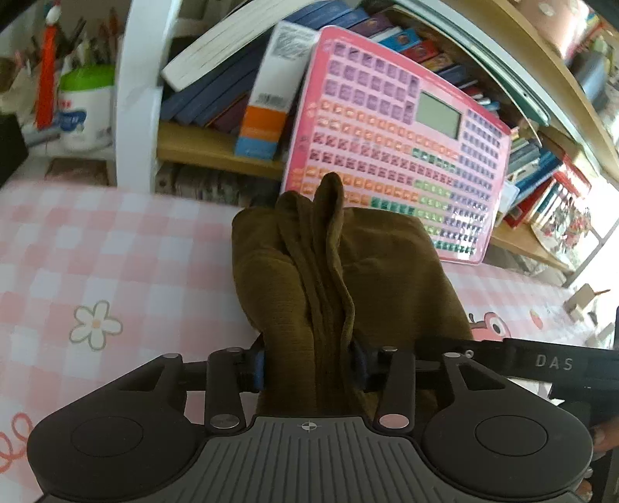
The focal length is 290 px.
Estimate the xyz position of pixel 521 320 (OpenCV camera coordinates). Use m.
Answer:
(0.298, 0.077, 0.325)

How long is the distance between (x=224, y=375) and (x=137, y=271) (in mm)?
149

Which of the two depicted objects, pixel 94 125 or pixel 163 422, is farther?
pixel 94 125

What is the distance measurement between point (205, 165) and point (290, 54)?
135 millimetres

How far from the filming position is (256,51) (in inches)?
9.05

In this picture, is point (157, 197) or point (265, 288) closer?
point (265, 288)

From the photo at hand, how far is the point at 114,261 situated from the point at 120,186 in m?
0.103

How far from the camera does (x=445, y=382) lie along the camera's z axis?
0.078 metres

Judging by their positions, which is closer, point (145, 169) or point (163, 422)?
point (163, 422)

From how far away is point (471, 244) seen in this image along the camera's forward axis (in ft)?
1.143

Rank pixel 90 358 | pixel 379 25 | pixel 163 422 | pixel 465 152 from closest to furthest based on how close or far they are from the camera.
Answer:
pixel 163 422
pixel 90 358
pixel 379 25
pixel 465 152

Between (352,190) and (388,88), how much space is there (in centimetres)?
11.0

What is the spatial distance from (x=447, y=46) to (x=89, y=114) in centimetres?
41.6

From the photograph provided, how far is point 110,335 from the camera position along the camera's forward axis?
0.147 m

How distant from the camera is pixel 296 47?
0.646ft

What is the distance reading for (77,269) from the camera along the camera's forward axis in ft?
0.539

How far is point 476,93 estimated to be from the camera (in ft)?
0.919

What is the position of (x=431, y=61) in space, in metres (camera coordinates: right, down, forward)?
(0.146, -0.247, 0.262)

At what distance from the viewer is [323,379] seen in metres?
0.122

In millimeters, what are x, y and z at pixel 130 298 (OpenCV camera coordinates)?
(-123, 22, 170)

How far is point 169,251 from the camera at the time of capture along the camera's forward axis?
0.688 feet

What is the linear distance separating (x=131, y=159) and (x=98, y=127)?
0.320 feet

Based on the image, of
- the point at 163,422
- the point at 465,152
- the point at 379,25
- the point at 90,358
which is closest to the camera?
the point at 163,422
